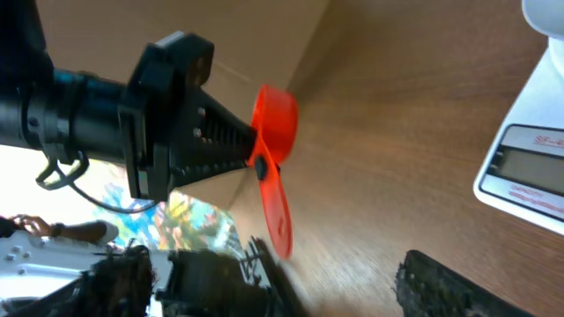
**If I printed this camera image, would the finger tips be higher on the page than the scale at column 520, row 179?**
no

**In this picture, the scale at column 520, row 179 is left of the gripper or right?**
right

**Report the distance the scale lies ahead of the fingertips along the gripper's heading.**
0.104 meters

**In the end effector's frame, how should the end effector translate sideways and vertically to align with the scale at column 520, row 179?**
right 0.168 meters, down 0.025 meters

